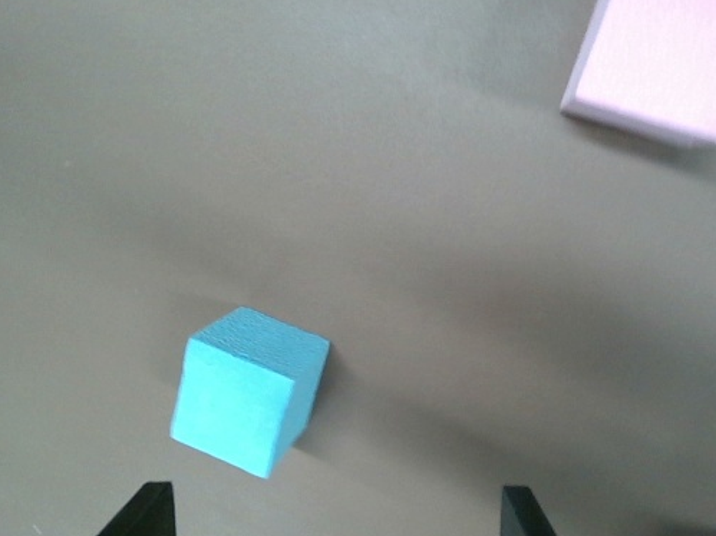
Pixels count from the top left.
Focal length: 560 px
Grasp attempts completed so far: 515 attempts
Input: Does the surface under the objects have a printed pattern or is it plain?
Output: Plain, no printed pattern
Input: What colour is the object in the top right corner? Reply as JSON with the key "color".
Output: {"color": "pink"}
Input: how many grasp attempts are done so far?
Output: 515 attempts
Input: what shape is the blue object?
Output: Roughly a cube
Input: depth of the block @ 247,391
A rough figure will do.
Output: 0.29 metres.
Input: how far away is the spot at 264,361 from the camera in this shot
A rough figure will do.
Output: 0.29 metres.
